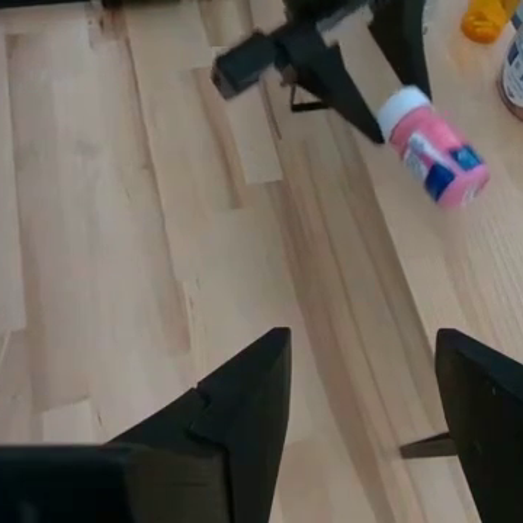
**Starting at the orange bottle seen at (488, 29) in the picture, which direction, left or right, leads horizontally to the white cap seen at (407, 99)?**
Left

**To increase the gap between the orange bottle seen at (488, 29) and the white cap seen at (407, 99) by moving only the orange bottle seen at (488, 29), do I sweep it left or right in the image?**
Right

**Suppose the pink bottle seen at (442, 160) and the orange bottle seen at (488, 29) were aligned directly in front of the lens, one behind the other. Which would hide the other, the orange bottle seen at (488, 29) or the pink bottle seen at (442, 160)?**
The pink bottle

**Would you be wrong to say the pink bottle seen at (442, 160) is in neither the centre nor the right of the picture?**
Yes

